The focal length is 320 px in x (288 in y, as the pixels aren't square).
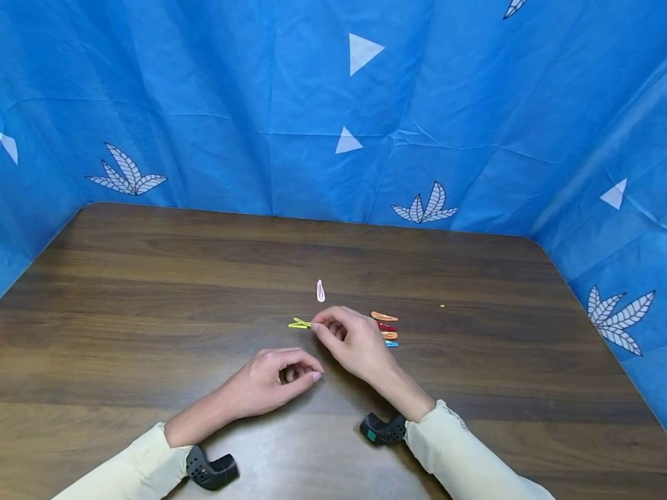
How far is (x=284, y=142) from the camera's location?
1.751ft

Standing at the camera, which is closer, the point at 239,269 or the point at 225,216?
the point at 239,269

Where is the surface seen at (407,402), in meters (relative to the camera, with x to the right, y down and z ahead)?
(0.087, 0.201, 0.383)

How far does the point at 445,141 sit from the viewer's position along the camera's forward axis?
55.9 centimetres

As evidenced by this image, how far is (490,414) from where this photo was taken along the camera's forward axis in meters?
0.455

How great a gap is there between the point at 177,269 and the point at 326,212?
0.318m

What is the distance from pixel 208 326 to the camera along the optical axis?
0.491 metres

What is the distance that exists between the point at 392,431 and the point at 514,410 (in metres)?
0.201

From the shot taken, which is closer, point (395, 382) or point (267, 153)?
point (395, 382)

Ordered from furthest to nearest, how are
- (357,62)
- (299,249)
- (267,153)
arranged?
(299,249), (267,153), (357,62)

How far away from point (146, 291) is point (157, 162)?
269mm

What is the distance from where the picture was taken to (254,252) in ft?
2.005

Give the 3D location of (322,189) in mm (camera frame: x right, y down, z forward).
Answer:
(-23, -134, 631)

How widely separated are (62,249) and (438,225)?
744 millimetres

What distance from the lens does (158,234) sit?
61.1 centimetres

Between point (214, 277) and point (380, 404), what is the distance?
351mm

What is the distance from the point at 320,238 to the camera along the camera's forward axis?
0.665 metres

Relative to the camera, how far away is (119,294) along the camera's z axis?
51.0 centimetres

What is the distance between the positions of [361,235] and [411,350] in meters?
0.285

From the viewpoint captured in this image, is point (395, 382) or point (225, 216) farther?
point (225, 216)

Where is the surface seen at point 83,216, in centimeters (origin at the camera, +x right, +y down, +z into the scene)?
(-49.9, -7.4, 62.1)

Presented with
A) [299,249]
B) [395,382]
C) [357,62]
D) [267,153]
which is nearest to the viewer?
[395,382]

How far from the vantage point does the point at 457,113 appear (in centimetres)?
51.7
